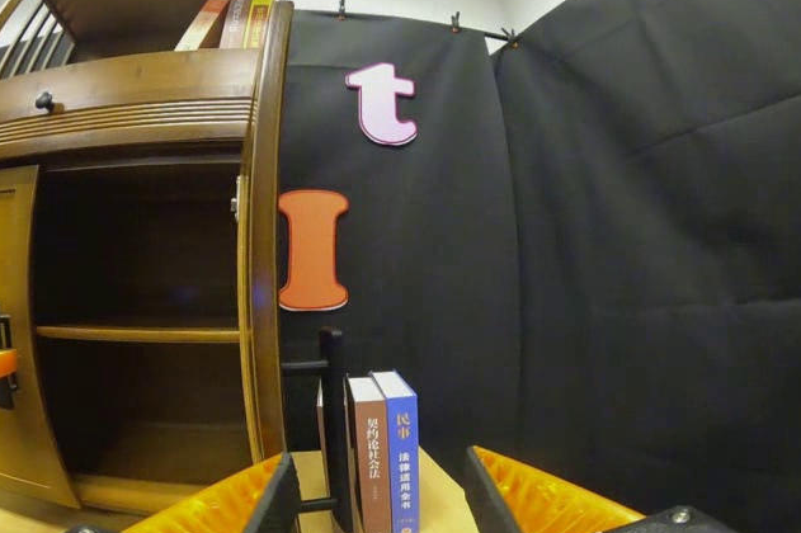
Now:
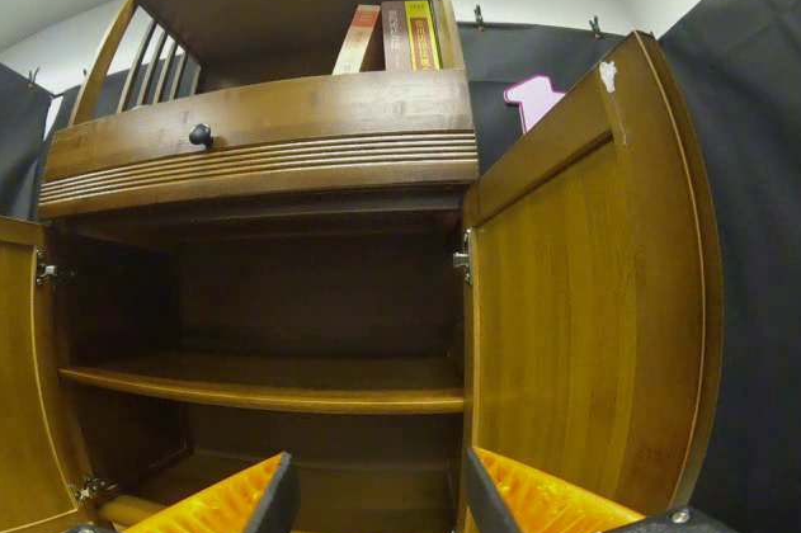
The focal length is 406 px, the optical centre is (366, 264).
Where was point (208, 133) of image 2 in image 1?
[50, 99]
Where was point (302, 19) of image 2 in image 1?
[167, 3]
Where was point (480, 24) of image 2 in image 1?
[341, 14]
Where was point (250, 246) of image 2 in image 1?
[92, 213]
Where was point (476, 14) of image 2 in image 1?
[340, 5]
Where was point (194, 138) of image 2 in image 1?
[39, 104]
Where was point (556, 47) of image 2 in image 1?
[408, 38]
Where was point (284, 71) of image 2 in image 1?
[136, 48]
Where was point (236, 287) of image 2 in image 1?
[78, 251]
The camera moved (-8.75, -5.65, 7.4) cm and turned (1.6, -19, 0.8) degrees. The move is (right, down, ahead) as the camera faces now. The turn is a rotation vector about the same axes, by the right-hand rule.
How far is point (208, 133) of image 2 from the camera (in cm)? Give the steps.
Same point in image 1: (50, 99)
Lens distortion: too large to triangulate
Depth by eye ≈ 39.0 cm
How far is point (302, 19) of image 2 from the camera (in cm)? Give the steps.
Same point in image 1: (167, 3)
Lens distortion: too large to triangulate
Depth by eye ≈ 73.1 cm
